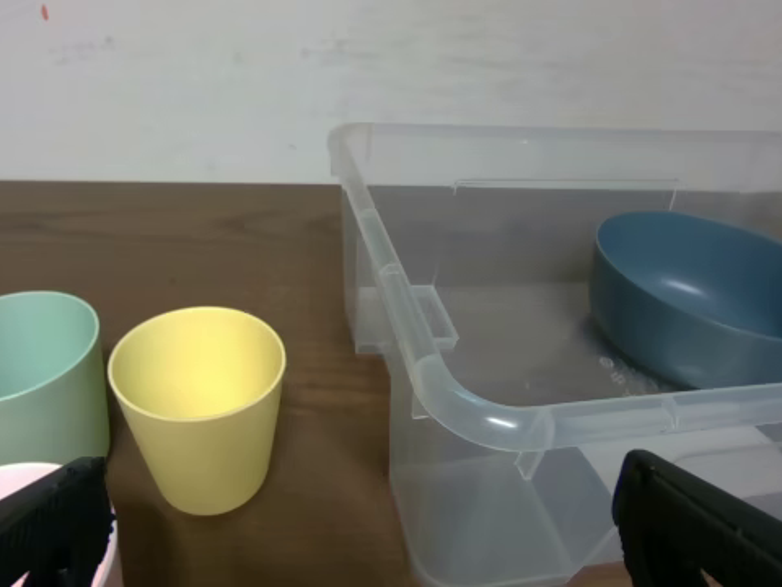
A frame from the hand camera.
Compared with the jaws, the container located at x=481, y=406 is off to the right.
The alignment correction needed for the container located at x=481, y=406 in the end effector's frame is 0.039 m to the right and 0.027 m down.
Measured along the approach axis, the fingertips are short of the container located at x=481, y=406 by 0.056 m.
